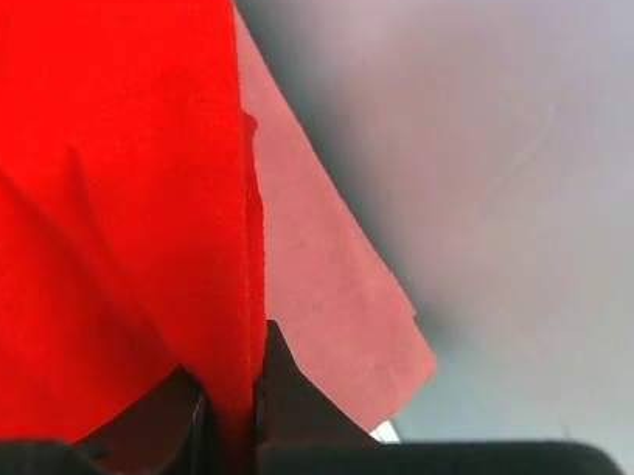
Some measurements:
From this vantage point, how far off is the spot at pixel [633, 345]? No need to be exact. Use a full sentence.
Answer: The distance from the camera to the spot at pixel [633, 345] is 18 cm.
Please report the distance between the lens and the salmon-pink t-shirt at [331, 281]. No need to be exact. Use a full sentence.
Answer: Relative to the camera, the salmon-pink t-shirt at [331, 281] sits at a depth of 22 cm.
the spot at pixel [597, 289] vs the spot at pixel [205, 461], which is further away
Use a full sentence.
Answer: Between the spot at pixel [597, 289] and the spot at pixel [205, 461], the greater distance from the camera belongs to the spot at pixel [597, 289].
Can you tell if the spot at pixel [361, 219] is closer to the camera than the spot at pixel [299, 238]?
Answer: Nope
